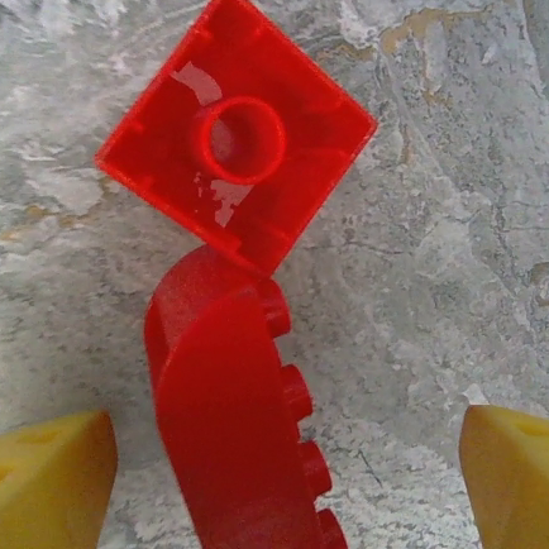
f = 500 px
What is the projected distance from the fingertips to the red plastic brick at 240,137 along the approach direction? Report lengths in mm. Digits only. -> 16
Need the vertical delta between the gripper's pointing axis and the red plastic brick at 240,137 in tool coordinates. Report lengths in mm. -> up by 52
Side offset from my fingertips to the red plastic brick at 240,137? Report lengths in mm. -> left by 8
